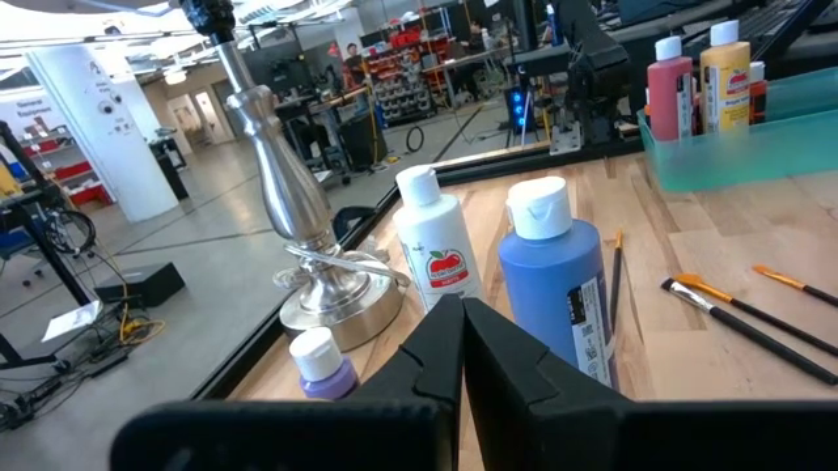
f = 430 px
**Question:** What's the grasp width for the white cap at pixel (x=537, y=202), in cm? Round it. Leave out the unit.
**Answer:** 3

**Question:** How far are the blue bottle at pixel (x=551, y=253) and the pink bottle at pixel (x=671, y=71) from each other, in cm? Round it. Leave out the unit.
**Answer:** 44

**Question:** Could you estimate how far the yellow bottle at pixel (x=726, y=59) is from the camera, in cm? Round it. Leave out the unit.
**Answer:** 50

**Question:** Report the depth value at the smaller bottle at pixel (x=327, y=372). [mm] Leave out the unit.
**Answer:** 307

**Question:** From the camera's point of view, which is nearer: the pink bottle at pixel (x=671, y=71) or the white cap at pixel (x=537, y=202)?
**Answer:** white cap

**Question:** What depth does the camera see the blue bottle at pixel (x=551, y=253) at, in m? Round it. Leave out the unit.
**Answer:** 0.21

